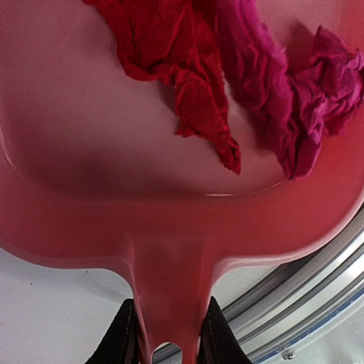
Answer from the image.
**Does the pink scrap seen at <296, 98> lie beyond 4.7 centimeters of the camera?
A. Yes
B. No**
A. Yes

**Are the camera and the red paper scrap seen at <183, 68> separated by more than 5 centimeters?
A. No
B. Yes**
B. Yes

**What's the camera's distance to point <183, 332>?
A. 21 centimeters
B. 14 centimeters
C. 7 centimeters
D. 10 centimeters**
C. 7 centimeters

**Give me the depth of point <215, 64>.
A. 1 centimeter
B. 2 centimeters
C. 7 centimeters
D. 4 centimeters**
C. 7 centimeters

